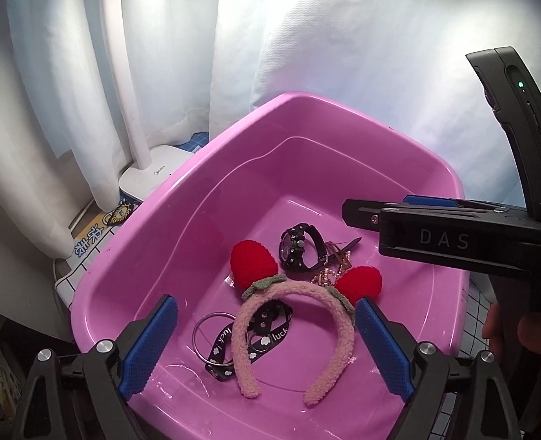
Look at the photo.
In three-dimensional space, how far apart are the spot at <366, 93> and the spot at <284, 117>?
Approximately 12.9 cm.
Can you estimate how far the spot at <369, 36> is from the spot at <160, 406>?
Approximately 39.4 cm.
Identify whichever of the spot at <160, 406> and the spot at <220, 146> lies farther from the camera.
The spot at <220, 146>.
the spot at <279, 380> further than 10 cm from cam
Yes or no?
Yes.
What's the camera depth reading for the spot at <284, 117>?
Approximately 28.0 cm.
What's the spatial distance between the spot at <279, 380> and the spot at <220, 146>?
Approximately 27.5 cm.
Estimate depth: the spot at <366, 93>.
Approximately 28.6 cm.
